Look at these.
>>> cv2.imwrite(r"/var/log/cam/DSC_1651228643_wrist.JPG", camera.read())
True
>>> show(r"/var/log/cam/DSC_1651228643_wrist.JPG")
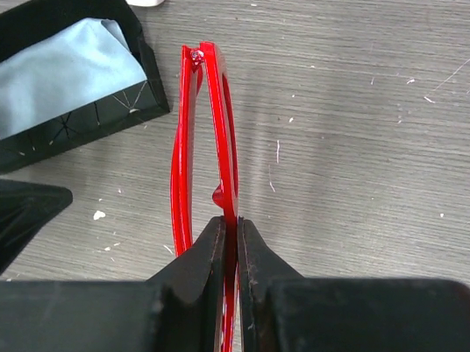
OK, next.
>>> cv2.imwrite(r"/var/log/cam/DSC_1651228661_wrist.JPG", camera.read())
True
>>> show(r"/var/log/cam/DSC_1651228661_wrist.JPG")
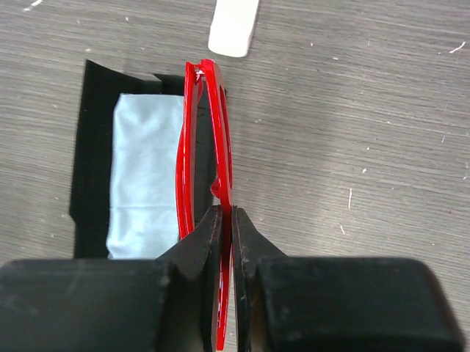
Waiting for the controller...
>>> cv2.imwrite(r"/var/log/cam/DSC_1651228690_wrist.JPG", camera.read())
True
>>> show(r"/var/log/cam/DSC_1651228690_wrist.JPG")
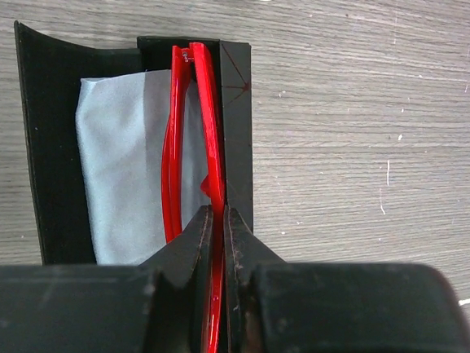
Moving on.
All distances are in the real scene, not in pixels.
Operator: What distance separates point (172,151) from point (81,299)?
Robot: 0.111 meters
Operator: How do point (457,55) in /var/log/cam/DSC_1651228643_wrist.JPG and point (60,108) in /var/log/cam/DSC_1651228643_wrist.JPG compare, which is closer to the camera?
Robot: point (457,55) in /var/log/cam/DSC_1651228643_wrist.JPG
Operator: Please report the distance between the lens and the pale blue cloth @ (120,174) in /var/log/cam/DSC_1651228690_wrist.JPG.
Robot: 0.143 meters
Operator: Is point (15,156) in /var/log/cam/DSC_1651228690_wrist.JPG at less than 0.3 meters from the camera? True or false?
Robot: true
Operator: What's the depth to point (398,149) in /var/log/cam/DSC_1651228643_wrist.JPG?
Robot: 0.241 meters
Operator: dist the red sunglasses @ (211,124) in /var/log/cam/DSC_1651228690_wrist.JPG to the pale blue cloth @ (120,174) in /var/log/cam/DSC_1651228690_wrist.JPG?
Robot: 0.049 meters
